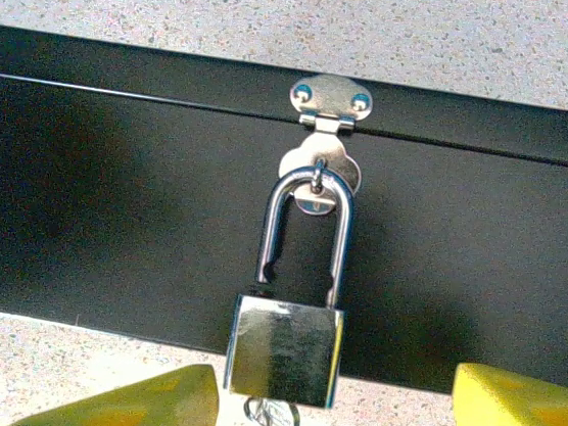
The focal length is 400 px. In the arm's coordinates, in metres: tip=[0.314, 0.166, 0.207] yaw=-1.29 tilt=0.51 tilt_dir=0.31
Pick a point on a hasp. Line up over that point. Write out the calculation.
Hasp: at (328, 101)
Spot straight below the gripper: (334, 375)
Error right in the picture ~ -0.001 m
Error up in the picture ~ 0.073 m
Picture right, in the arm's axes = (cos(yaw), sin(yaw)) = (cos(-1.29), sin(-1.29)) = (0.277, -0.961)
Picture up, in the arm's axes = (-sin(yaw), cos(yaw)) = (0.961, 0.277)
Move = error right * picture right + error up * picture up = -0.001 * (0.277, -0.961) + 0.073 * (0.961, 0.277) = (0.070, 0.021) m
Target = tip + move = (0.314, 0.166) + (0.070, 0.021) = (0.384, 0.187) m
Distance to move = sqrt(0.070**2 + 0.021**2) = 0.073 m
Lined up before moving (within 0.02 m)? 0.073 >= 0.02, so no
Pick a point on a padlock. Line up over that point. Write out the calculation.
Padlock: at (283, 349)
Spot straight below the gripper: (334, 375)
Error right in the picture ~ -0.013 m
Error up in the picture ~ 0.007 m
Picture right, in the arm's axes = (cos(yaw), sin(yaw)) = (cos(-1.29), sin(-1.29)) = (0.277, -0.961)
Picture up, in the arm's axes = (-sin(yaw), cos(yaw)) = (0.961, 0.277)
Move = error right * picture right + error up * picture up = -0.013 * (0.277, -0.961) + 0.007 * (0.961, 0.277) = (0.003, 0.014) m
Target = tip + move = (0.314, 0.166) + (0.003, 0.014) = (0.317, 0.180) m
Distance to move = sqrt(0.003**2 + 0.014**2) = 0.014 m
Lined up before moving (within 0.02 m)? 0.014 < 0.02, so yes
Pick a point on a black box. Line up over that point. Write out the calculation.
Black box: at (123, 201)
Spot straight below the gripper: (334, 375)
Error right in the picture ~ -0.061 m
Error up in the picture ~ 0.047 m
Picture right, in the arm's axes = (cos(yaw), sin(yaw)) = (cos(-1.29), sin(-1.29)) = (0.277, -0.961)
Picture up, in the arm's axes = (-sin(yaw), cos(yaw)) = (0.961, 0.277)
Move = error right * picture right + error up * picture up = -0.061 * (0.277, -0.961) + 0.047 * (0.961, 0.277) = (0.028, 0.072) m
Target = tip + move = (0.314, 0.166) + (0.028, 0.072) = (0.342, 0.238) m
Distance to move = sqrt(0.028**2 + 0.072**2) = 0.077 m
Lined up before moving (within 0.02 m)? 0.077 >= 0.02, so no
